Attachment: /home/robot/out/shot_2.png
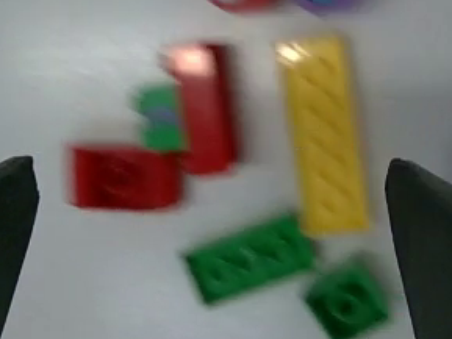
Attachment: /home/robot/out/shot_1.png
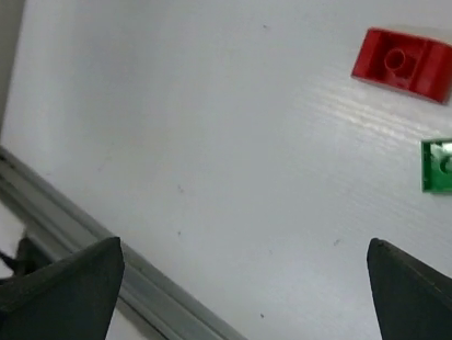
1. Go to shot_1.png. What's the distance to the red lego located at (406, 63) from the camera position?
24.8 cm
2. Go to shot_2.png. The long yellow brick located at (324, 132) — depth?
30.6 cm
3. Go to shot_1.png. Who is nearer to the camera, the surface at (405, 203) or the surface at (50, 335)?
the surface at (50, 335)
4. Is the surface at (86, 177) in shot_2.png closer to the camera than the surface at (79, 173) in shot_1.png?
yes
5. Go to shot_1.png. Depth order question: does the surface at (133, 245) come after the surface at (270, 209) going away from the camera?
yes
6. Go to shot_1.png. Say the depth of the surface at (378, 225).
27.3 cm
